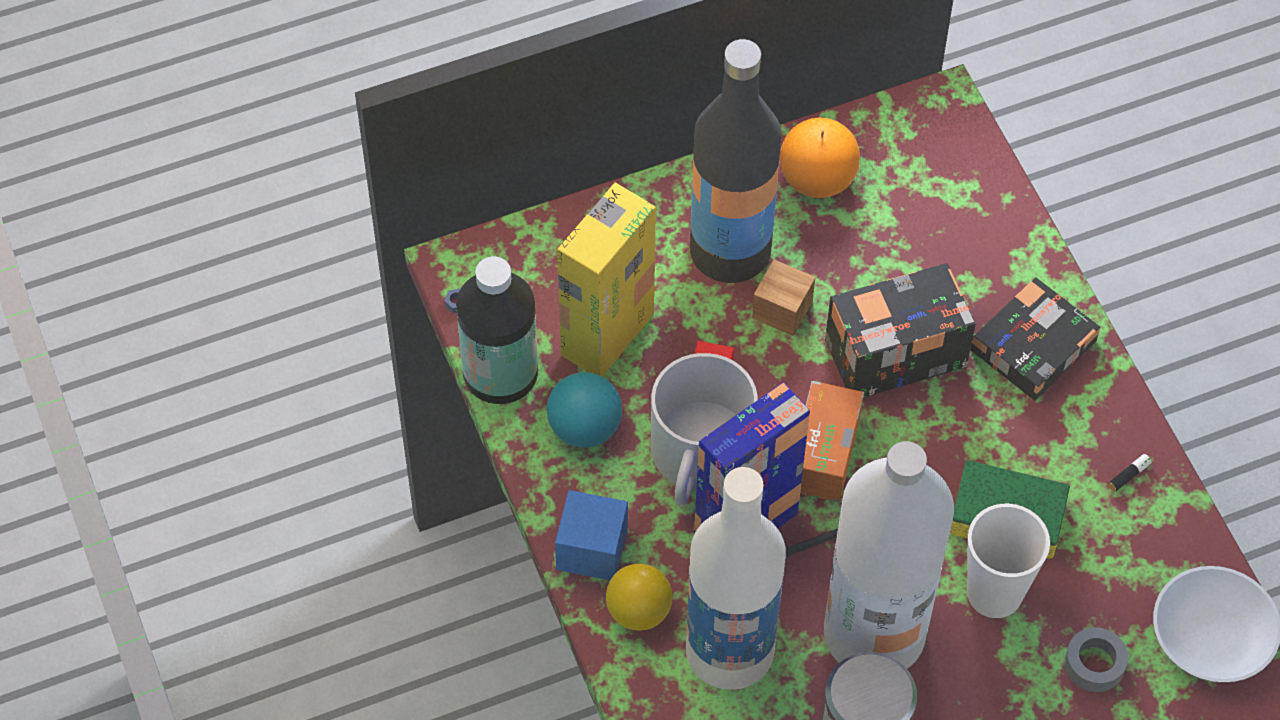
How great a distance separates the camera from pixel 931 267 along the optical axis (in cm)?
249.6

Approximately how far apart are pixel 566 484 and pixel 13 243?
1.179 metres

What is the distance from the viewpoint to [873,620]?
228.2 centimetres

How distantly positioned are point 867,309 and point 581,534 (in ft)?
1.079

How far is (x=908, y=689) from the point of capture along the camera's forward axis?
2253mm

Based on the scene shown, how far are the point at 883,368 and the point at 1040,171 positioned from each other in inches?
40.91

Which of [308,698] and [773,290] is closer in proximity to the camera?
[773,290]

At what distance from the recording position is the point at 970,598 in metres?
2.404

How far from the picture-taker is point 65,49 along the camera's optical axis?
3536 mm

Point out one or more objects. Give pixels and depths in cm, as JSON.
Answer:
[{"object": "mug", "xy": [693, 412], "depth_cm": 250.2}]

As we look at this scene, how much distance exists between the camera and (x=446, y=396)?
296.0 centimetres

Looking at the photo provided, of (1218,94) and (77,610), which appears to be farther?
(1218,94)

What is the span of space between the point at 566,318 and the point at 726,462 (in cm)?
27.1

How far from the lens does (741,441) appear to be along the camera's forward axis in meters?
2.279

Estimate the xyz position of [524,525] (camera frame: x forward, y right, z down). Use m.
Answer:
(2.449, -0.101, 0.145)

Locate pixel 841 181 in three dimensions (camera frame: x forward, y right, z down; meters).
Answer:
(2.584, 0.186, -0.165)

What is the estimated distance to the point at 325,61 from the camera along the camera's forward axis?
352.9 centimetres

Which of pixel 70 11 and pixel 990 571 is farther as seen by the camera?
pixel 70 11
